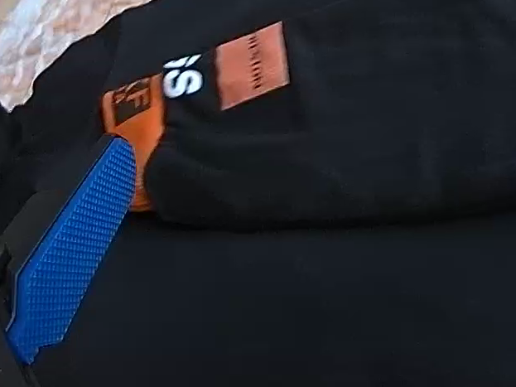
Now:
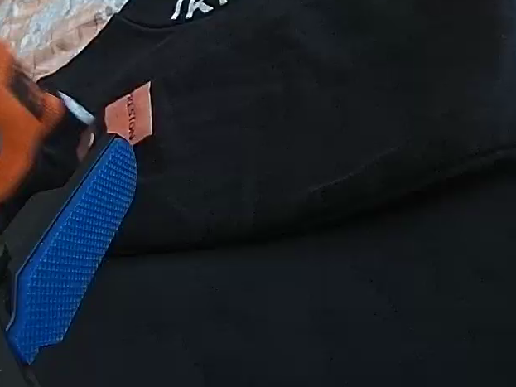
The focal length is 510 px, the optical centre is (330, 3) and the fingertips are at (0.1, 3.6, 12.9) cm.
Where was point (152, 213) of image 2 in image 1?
[292, 181]
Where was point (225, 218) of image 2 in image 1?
[402, 189]
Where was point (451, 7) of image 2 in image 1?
out of view
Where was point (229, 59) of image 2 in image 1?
[387, 5]
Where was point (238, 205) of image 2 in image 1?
[416, 174]
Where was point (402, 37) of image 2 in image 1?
out of view
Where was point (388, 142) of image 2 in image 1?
out of view
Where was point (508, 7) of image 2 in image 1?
out of view
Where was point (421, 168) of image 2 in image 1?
out of view
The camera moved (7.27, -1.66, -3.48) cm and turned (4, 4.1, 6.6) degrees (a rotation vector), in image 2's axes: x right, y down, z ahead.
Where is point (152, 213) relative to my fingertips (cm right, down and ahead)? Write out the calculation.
Match in image 1: (292, 181)
Lens distortion: too large to triangulate
Depth by eye ~ 23.4 cm
Right of the camera ~ -9.1 cm
Down from the camera ~ 10.8 cm
From the fingertips = (right, down, depth) - fingertips = (-9.1, 10.8, 23.4) - (0.1, 3.6, 12.9) = (-9.2, 7.2, 10.5) cm
Is that point where the fingertips would close? no
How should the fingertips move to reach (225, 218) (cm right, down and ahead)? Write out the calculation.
Match in image 1: (402, 189)
Lens distortion: too large to triangulate
Depth by eye ~ 21.5 cm
Right of the camera ~ -4.8 cm
Down from the camera ~ 9.8 cm
From the fingertips = (right, down, depth) - fingertips = (-4.8, 9.8, 21.5) - (0.1, 3.6, 12.9) = (-4.9, 6.2, 8.6) cm
Is that point where the fingertips would close? no
